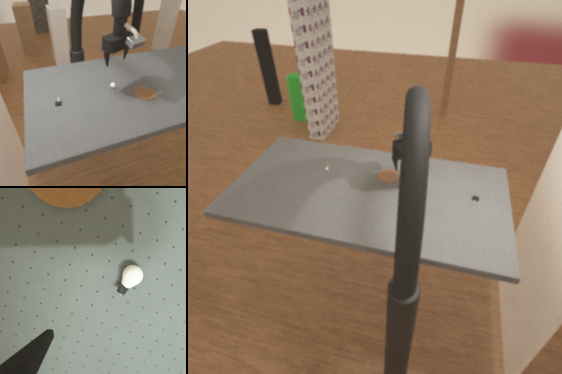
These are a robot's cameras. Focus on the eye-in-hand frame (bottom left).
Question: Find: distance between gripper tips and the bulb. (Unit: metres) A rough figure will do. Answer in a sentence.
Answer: The separation between the fingertips and the bulb measures 0.09 meters.

